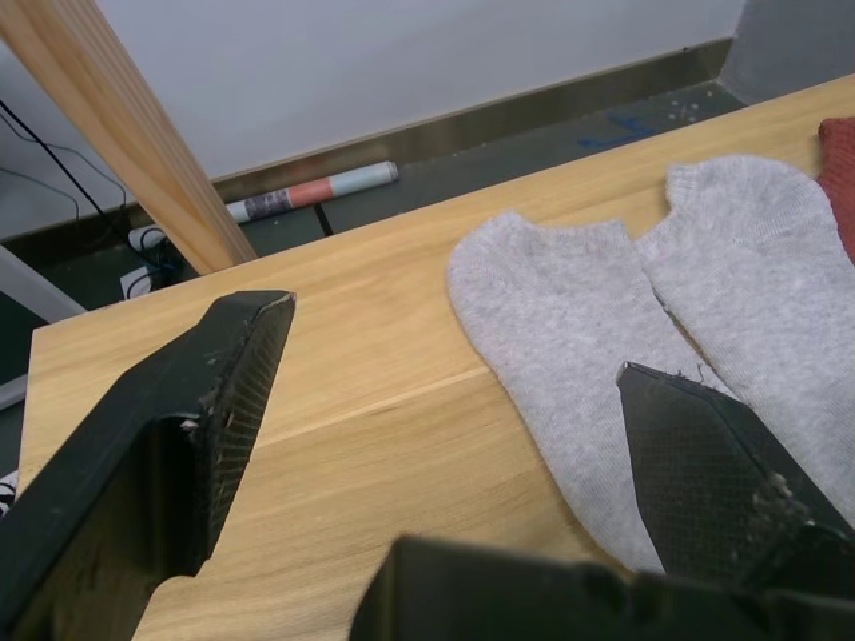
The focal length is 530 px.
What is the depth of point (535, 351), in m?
0.221
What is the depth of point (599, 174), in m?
0.281
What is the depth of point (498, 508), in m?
0.198
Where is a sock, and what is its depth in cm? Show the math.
Position in the image: (556, 306)
Endpoints: (527, 424), (679, 333)
Size in the image = √((679 - 527)² + (424 - 333)²) = 177 px
Physical size ≈ 7.3 cm
Depth = focal length · physical size / size in the image = 530 · 7.3 / 177 = 21.9 cm
